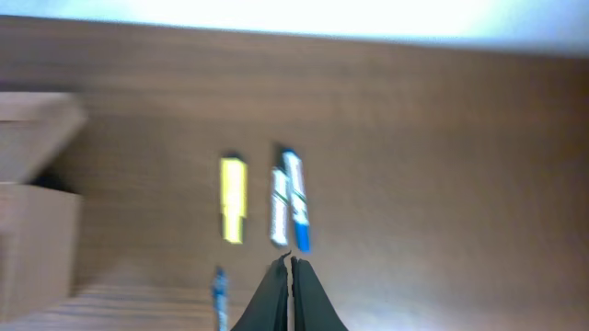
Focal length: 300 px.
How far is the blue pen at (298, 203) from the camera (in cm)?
41.1
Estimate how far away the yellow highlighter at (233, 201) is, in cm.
40.3
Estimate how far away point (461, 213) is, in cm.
43.5
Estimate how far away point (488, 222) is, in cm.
43.6
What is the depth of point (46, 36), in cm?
43.3
